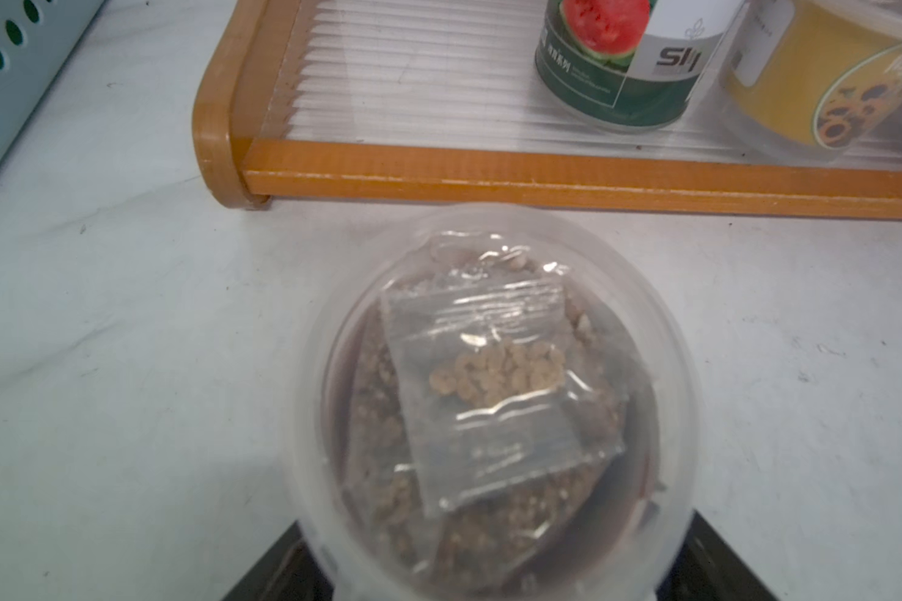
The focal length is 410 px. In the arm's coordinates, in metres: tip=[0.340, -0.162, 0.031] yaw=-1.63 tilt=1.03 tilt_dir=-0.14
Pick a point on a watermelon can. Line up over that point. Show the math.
Watermelon can: pixel (616, 25)
Spot straight below the gripper: (456, 522)
Error right in the image ≈ 0.052 m
Error up in the image ≈ 0.146 m
Image right, in the arm's axes = (cos(yaw), sin(yaw)) = (cos(-1.63), sin(-1.63)) = (-0.059, -0.998)
Image up, in the arm's axes = (-sin(yaw), cos(yaw)) = (0.998, -0.059)
Move = error right × image right + error up × image up = 0.052 × (-0.059, -0.998) + 0.146 × (0.998, -0.059) = (0.143, -0.061) m
New position = tip + move = (0.340, -0.162) + (0.143, -0.061) = (0.483, -0.223) m
Length of the move = √(0.143² + (-0.061)²) = 0.155 m
Already lined up (within 0.02 m)? 0.155 ≥ 0.02, so no
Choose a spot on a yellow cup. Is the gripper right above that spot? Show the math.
Yellow cup: pixel (852, 66)
Spot straight below the gripper: (456, 522)
Error right in the image ≈ 0.129 m
Error up in the image ≈ 0.126 m
Image right, in the arm's axes = (cos(yaw), sin(yaw)) = (cos(-1.63), sin(-1.63)) = (-0.059, -0.998)
Image up, in the arm's axes = (-sin(yaw), cos(yaw)) = (0.998, -0.059)
Move = error right × image right + error up × image up = 0.129 × (-0.059, -0.998) + 0.126 × (0.998, -0.059) = (0.118, -0.136) m
New position = tip + move = (0.340, -0.162) + (0.118, -0.136) = (0.458, -0.298) m
Length of the move = √(0.118² + (-0.136)²) = 0.180 m
Lined up (within 0.02 m)? 0.180 ≥ 0.02, so no
